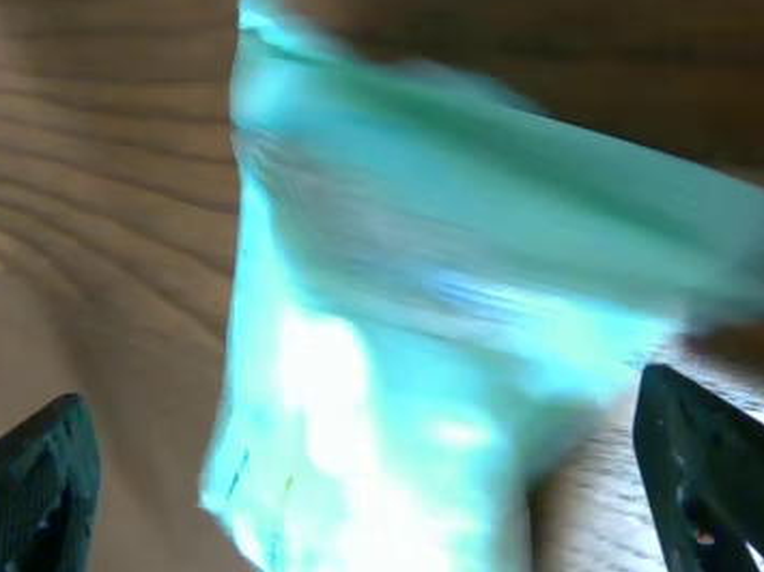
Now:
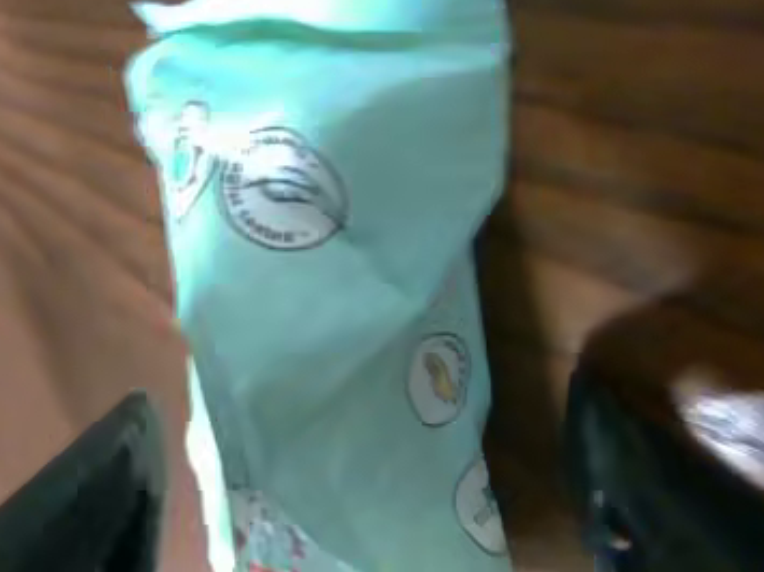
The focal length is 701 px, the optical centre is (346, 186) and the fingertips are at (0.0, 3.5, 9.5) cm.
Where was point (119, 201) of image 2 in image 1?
[154, 235]
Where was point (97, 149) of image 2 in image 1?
[132, 191]
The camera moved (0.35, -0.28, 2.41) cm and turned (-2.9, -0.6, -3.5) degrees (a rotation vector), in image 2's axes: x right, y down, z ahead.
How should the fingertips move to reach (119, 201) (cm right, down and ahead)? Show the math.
Match in image 1: (154, 235)
Lens distortion: small
Without the rotation = (154, 235) rotated by (2.9, 0.6, 3.5) degrees = (161, 188)
Shift in x = 161 - 119 = 42 px
Pixels from centre = 161 - 346 = -185 px
Depth = (focal length * move right - pixels from centre * move ahead) / shift = (701 * 0.35 - (-185) * 2.41) / 42 = (245.35 - (-445.85)) / 42 = 691.2 / 42 = 16.5 cm
Right of the camera = (x - centre x) * depth / focal length = (119 - 346) * 16.5 / 701 = -5.3 cm
Down from the camera = (y - centre y) * depth / focal length = (201 - 186) * 16.5 / 701 = 0.4 cm
Offset = (right, down, depth) - fingertips = (-5.3, 0.4, 16.5) - (0.0, 3.5, 9.5) = (-5.3, -3.1, 7.0) cm
Would closing now pinch that exact spot? no
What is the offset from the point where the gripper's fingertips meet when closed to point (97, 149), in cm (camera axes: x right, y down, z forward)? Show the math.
Match in image 1: (132, 191)
Lens distortion: small
Without the rotation = (132, 191) rotated by (2.9, 0.6, 3.5) degrees = (141, 143)
Shift in x = 141 - 97 = 44 px
Pixels from centre = 141 - 346 = -205 px
Depth = (focal length * move right - pixels from centre * move ahead) / shift = (701 * 0.35 - (-205) * 2.41) / 44 = (245.35 - (-494.05)) / 44 = 739.4 / 44 = 16.8 cm
Right of the camera = (x - centre x) * depth / focal length = (97 - 346) * 16.8 / 701 = -6.0 cm
Down from the camera = (y - centre y) * depth / focal length = (149 - 186) * 16.8 / 701 = -0.9 cm
Offset = (right, down, depth) - fingertips = (-6.0, -0.9, 16.8) - (0.0, 3.5, 9.5) = (-6.0, -4.4, 7.3) cm
Would closing now pinch that exact spot? no
